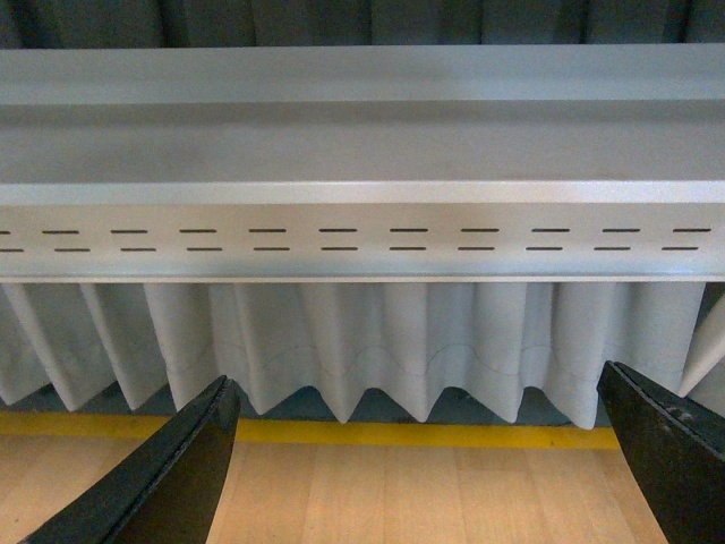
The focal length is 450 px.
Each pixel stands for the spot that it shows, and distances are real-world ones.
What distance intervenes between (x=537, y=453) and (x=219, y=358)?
54.9 cm

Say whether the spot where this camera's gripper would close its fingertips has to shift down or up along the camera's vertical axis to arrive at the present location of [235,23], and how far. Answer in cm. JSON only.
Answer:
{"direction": "up", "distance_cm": 32.9}

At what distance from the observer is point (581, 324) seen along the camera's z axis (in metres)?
0.672

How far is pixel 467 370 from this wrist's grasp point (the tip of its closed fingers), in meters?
0.721

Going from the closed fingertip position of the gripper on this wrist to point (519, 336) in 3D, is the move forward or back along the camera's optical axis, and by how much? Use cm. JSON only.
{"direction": "forward", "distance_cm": 59.5}

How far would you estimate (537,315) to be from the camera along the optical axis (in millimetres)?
711

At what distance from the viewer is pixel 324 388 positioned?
0.748 metres

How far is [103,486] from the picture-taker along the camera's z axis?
68mm

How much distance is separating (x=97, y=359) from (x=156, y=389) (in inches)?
5.10

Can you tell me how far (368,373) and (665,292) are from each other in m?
0.459

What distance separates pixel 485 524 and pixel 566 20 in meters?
0.681

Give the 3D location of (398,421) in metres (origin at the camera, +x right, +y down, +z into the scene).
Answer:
(0.063, 0.258, 0.809)

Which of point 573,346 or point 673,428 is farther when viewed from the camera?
point 573,346

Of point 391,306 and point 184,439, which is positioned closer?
point 184,439

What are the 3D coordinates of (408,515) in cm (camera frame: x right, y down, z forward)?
(6.8, 35.5, 67.0)

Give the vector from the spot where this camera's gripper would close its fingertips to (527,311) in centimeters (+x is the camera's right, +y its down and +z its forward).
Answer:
(25.1, 3.1, 61.0)

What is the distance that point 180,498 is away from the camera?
0.075 meters

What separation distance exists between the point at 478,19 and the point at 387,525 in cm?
68.9

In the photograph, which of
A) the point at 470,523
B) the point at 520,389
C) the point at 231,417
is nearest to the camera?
the point at 231,417

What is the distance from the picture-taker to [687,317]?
62.8cm

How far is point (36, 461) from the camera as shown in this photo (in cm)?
71.1

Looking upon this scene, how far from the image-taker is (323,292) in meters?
0.659

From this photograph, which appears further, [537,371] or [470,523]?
[537,371]

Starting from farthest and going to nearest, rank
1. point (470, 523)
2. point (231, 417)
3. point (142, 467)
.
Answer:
point (470, 523) → point (231, 417) → point (142, 467)

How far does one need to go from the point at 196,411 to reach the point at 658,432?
8.4cm

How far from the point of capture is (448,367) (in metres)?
0.783

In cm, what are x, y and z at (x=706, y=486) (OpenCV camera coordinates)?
(5.5, 3.3, 7.1)
